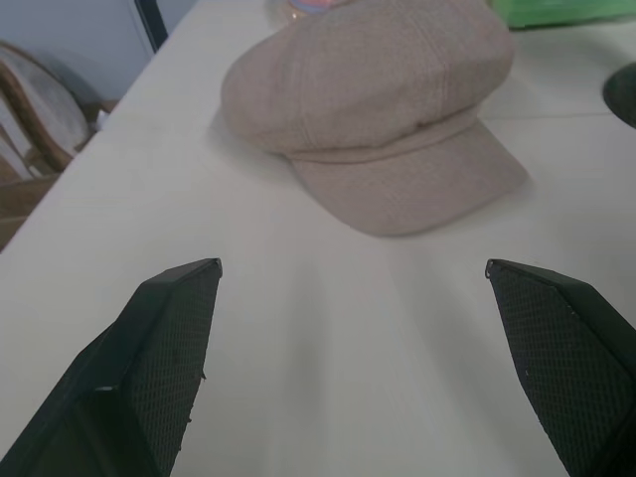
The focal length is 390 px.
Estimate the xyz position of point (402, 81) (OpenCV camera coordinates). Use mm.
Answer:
(48, -90, 221)

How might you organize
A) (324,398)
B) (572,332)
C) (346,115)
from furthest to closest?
(346,115) > (324,398) > (572,332)

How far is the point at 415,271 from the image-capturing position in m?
0.21

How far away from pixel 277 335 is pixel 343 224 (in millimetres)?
80

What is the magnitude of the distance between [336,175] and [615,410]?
0.685 ft

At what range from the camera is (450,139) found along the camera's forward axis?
0.26 m

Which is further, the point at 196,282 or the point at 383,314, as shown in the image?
the point at 383,314

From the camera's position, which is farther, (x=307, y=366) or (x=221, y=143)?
(x=221, y=143)

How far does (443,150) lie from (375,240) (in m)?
0.09

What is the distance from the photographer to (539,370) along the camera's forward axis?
81 mm

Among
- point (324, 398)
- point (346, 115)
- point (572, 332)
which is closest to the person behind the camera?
point (572, 332)

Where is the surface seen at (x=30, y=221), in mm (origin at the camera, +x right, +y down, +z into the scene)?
(-202, -13, 271)

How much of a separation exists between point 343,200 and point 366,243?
0.113 ft

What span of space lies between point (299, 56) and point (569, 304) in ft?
0.70

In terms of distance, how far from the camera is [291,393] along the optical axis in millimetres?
170

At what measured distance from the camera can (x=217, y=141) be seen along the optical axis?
11.76 inches

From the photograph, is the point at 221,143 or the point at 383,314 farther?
the point at 221,143

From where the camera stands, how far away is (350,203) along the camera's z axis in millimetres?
241

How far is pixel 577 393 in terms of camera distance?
6.9 centimetres

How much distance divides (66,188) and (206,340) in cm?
26.6

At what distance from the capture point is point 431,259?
0.21 m

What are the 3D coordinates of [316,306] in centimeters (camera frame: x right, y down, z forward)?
(-0.1, 3.4, 20.0)

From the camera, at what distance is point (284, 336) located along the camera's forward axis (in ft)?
0.62
